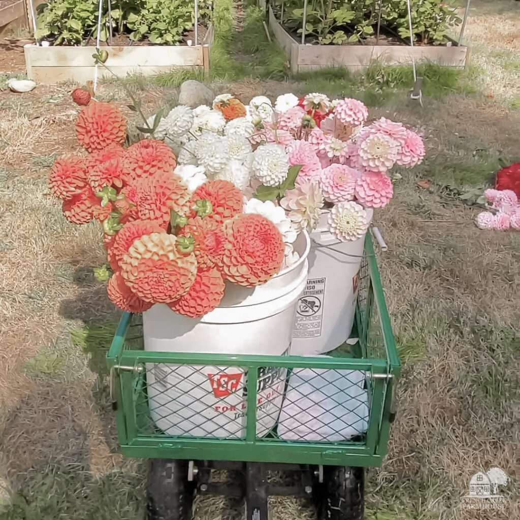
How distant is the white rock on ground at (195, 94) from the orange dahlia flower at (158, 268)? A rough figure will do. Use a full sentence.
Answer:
Measured in 3D, the distance from the orange dahlia flower at (158, 268) to the white rock on ground at (195, 94) is 2.1m.
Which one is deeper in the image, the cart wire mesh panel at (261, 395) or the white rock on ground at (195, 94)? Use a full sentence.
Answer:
Between the white rock on ground at (195, 94) and the cart wire mesh panel at (261, 395), the greater distance from the camera belongs to the white rock on ground.
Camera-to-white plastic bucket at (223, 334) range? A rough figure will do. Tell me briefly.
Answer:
The white plastic bucket at (223, 334) sits 1.6m from the camera.
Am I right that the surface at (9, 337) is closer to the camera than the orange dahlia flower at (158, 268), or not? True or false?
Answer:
false
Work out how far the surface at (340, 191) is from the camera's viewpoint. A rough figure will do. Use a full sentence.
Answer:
The surface at (340, 191) has a depth from the camera of 1.8m.
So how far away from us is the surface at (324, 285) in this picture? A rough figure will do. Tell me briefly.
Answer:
From the lens, the surface at (324, 285) is about 1.9m away.
